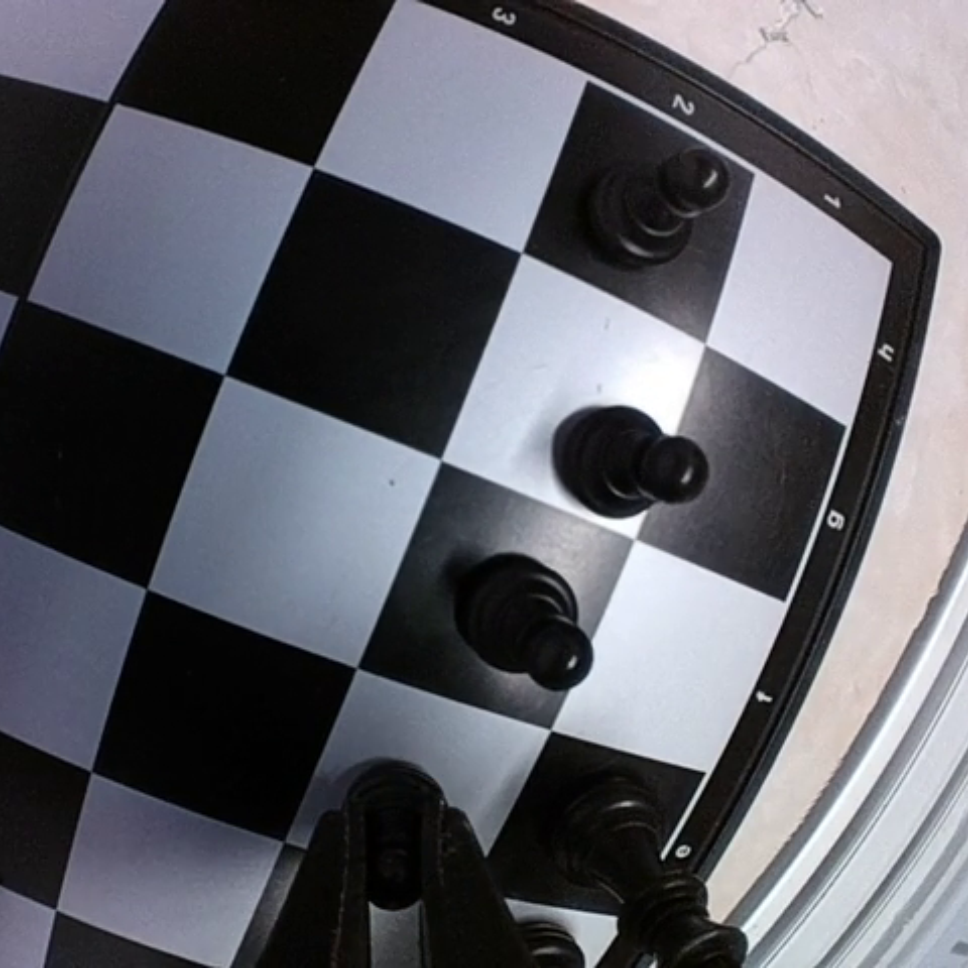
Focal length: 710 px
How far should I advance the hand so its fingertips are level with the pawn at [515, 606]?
0.5in
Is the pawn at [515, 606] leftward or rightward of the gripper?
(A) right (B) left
(A) right
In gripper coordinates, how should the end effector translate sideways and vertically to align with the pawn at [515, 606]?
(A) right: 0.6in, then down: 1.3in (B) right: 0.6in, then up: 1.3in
(B) right: 0.6in, then up: 1.3in
